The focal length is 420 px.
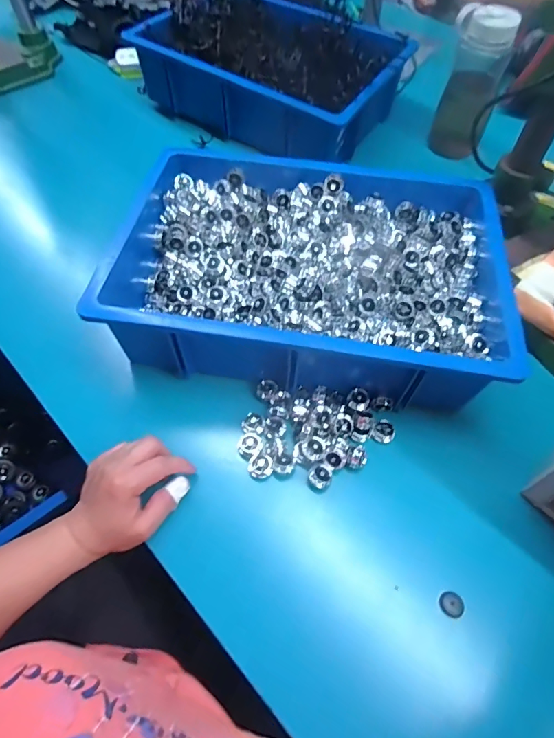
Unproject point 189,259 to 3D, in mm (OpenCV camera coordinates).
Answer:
(-117, -147, 567)

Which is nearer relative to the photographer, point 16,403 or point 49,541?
point 49,541

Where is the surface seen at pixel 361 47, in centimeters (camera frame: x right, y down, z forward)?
(16.0, -60.5, 79.9)

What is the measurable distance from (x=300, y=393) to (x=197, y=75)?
0.627m

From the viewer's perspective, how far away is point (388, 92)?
78.1 centimetres

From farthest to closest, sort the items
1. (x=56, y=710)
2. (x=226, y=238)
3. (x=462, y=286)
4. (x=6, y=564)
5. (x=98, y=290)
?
(x=226, y=238)
(x=462, y=286)
(x=98, y=290)
(x=6, y=564)
(x=56, y=710)

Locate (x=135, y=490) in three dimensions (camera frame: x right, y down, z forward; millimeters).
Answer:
(-134, 114, 399)

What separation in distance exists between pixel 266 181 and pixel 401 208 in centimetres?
19.4

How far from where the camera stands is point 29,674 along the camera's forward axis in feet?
0.845

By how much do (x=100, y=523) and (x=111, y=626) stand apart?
17.9 cm

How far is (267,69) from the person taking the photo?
0.716 metres

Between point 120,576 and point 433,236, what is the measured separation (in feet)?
1.947

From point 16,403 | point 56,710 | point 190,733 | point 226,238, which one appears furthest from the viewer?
point 16,403

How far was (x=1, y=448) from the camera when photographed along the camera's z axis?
729 millimetres

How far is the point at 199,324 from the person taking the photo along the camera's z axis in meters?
0.426

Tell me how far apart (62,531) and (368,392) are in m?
0.341

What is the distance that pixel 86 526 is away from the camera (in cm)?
40.0

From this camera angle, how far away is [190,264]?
0.561 metres

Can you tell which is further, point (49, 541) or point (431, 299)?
point (431, 299)

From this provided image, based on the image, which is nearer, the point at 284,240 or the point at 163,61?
the point at 284,240

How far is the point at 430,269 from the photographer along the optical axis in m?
0.531

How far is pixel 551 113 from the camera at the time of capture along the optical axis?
0.525 meters

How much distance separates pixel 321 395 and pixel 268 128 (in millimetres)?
525
